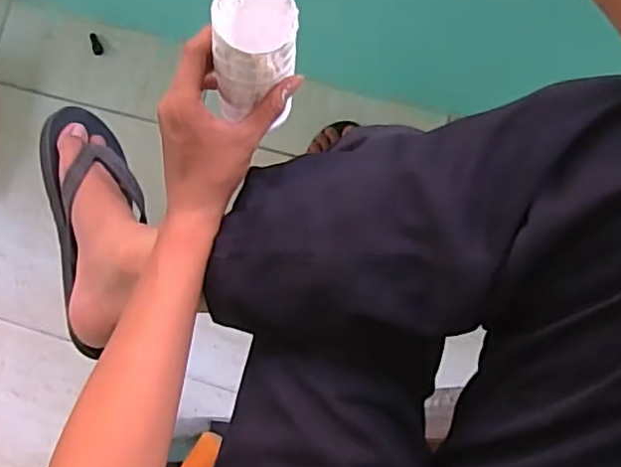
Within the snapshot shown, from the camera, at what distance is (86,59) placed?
1.041 m

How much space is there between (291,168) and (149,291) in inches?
5.60

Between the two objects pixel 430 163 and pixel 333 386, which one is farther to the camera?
pixel 333 386

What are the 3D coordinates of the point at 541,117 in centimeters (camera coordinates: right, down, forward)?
(12.5, -6.4, 37.0)

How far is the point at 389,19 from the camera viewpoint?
3.402ft

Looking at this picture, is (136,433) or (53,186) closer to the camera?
(136,433)

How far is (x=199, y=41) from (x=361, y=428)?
30.3cm

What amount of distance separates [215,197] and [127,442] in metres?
0.191

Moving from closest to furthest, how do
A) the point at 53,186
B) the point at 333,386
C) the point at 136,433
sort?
the point at 136,433 < the point at 333,386 < the point at 53,186

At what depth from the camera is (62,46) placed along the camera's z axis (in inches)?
41.39

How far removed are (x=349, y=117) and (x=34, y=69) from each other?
1.861 ft

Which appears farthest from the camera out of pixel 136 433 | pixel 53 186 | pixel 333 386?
pixel 53 186

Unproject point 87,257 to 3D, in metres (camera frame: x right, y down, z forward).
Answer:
(-0.203, 0.022, 0.538)

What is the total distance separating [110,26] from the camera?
1068mm

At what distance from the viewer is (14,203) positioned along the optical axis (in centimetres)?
102.8

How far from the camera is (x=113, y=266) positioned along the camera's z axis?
0.523 metres

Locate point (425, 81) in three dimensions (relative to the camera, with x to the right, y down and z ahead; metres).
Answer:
(0.181, -0.249, 1.059)

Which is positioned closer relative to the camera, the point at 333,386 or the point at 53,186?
the point at 333,386

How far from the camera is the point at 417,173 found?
1.291 ft

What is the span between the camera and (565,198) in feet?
1.162

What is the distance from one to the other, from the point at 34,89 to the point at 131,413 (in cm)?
84.4

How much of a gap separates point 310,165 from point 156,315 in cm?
16.1

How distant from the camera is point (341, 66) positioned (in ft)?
3.589
